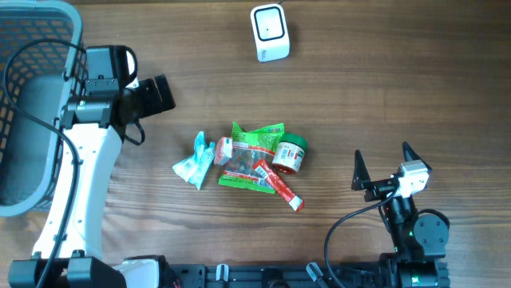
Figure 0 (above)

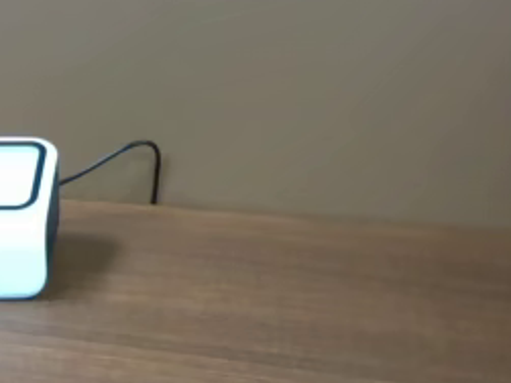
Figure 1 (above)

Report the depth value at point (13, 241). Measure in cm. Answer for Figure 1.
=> around 45.5 cm
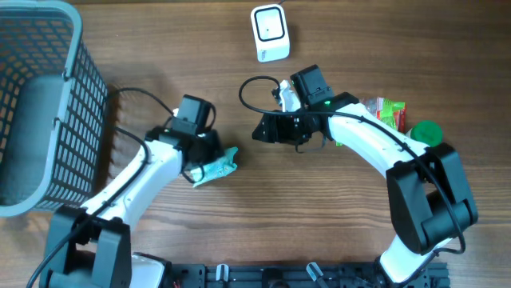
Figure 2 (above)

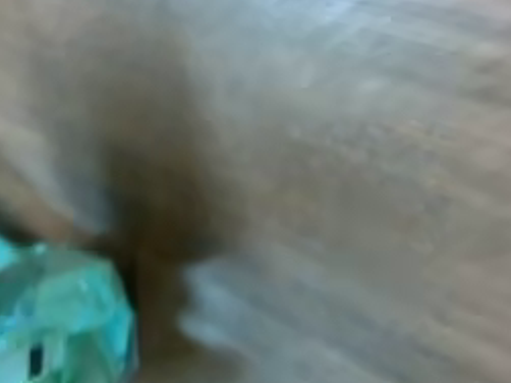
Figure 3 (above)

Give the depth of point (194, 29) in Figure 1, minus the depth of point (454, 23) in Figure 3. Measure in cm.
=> 45.1 cm
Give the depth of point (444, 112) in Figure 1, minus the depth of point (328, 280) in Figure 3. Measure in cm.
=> 44.0 cm
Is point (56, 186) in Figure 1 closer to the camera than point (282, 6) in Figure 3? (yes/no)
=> no
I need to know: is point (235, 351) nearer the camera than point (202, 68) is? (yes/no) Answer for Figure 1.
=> yes
